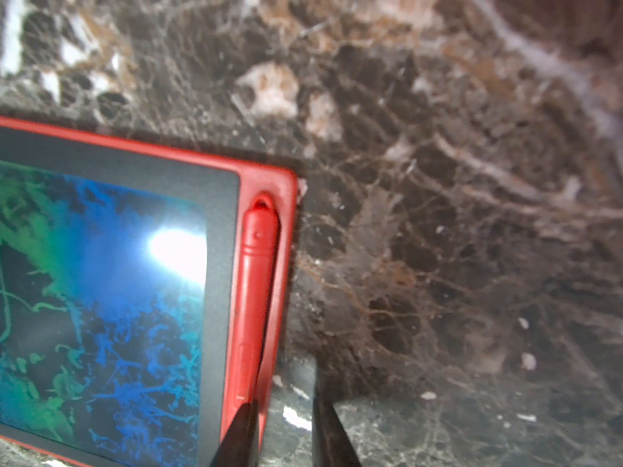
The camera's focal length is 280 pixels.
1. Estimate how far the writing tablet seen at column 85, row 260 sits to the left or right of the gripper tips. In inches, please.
Should be 2.6 in to the left.
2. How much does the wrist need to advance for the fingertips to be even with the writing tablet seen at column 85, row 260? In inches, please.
Still 0.8 in.
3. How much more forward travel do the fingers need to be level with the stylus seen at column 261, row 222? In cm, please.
0.9 cm.
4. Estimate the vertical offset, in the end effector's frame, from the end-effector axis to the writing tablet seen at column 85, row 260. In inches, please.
Move the gripper 1.7 in up.
